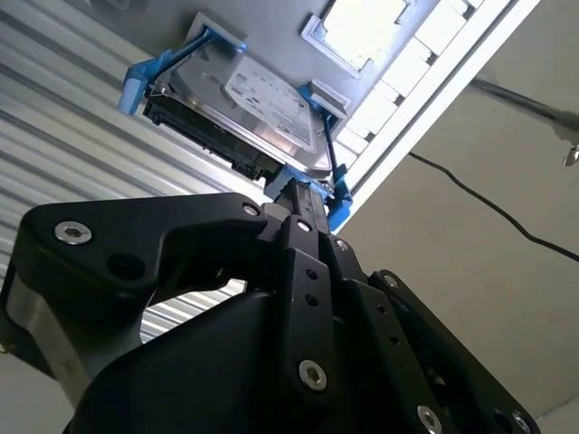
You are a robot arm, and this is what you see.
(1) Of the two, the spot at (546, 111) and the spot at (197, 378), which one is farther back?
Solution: spot at (546, 111)
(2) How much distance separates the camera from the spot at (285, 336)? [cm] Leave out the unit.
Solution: 7.1
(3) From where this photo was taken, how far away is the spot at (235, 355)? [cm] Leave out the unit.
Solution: 7.1
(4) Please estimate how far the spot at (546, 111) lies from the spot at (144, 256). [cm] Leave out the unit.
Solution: 54.4
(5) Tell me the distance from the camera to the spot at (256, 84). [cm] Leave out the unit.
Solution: 21.7
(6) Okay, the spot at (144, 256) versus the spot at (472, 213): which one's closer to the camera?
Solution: spot at (144, 256)
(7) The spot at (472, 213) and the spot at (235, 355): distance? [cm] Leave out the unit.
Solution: 143.7
